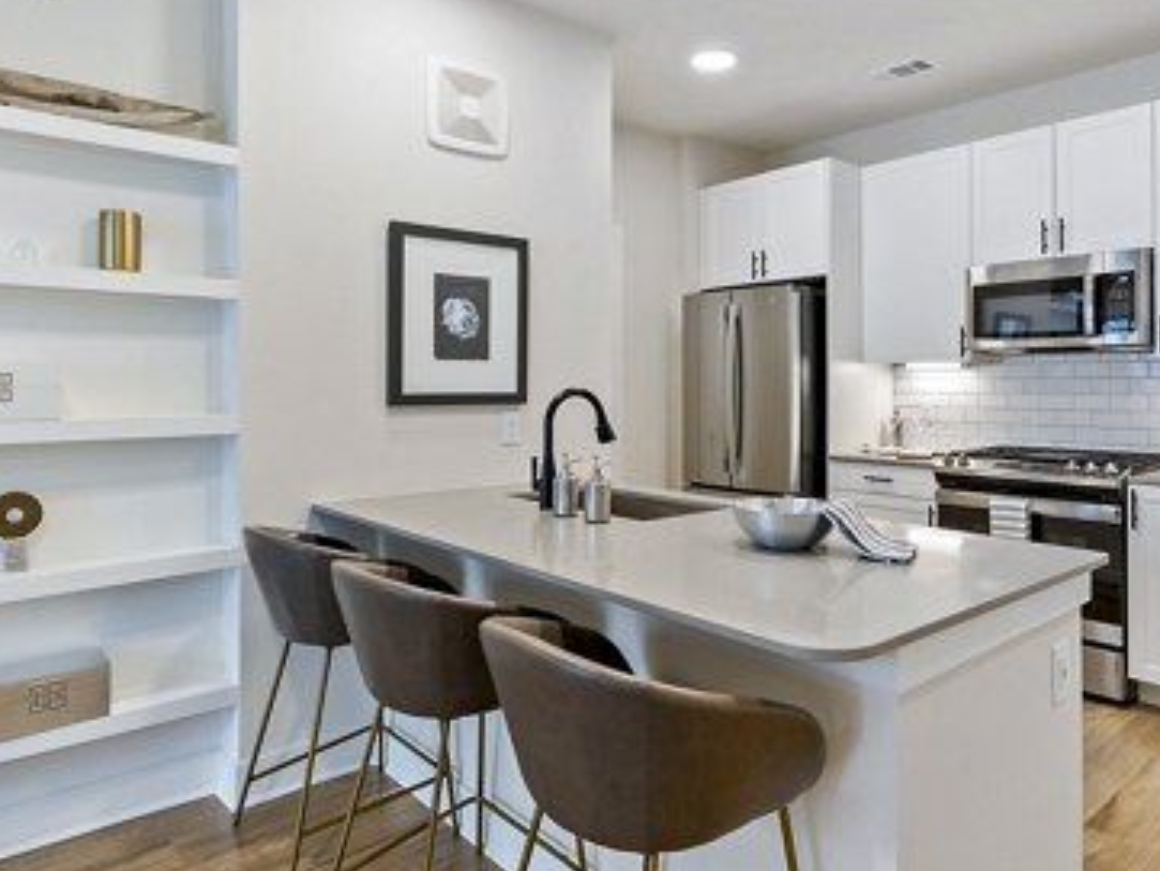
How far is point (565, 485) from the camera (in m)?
2.56
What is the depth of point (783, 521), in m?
1.98
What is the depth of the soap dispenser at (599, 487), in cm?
244.3
